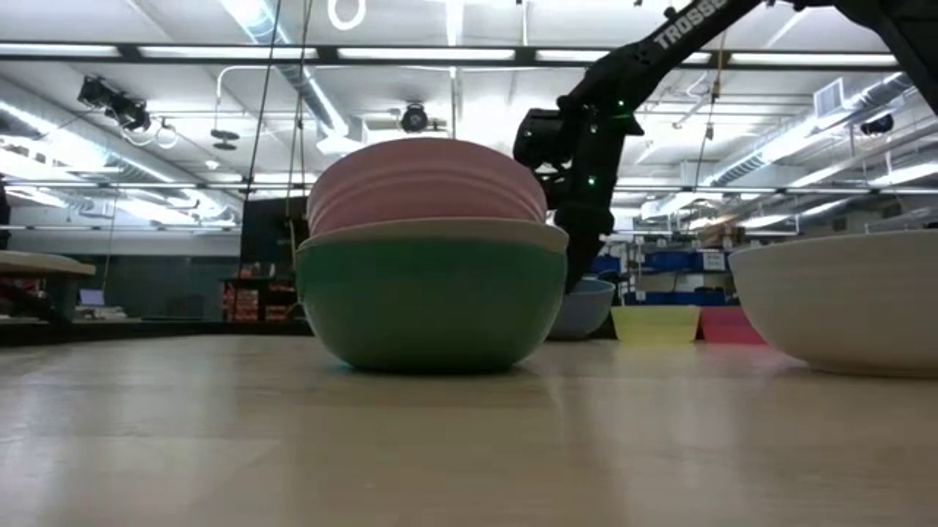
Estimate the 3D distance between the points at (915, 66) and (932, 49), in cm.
1.8
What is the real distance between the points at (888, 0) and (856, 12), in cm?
4.0
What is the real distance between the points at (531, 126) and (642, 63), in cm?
14.4
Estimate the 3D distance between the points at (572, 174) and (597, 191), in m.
0.04
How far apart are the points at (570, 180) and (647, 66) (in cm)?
14.9
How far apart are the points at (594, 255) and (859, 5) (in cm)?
34.2
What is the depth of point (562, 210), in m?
0.50
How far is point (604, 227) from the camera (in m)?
0.49
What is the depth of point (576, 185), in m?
0.56
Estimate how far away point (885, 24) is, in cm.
43.8
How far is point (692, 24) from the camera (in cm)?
52.0
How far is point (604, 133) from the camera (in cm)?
55.4
